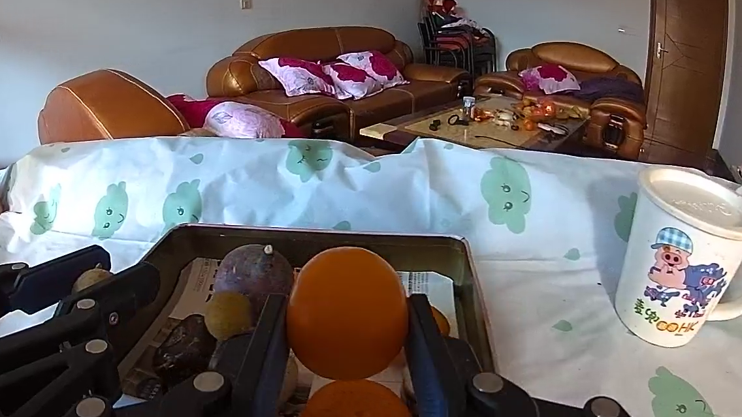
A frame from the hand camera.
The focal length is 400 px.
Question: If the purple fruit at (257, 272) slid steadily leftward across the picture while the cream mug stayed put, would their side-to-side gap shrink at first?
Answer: no

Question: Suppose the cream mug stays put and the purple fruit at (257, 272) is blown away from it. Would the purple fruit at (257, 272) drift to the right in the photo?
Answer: no

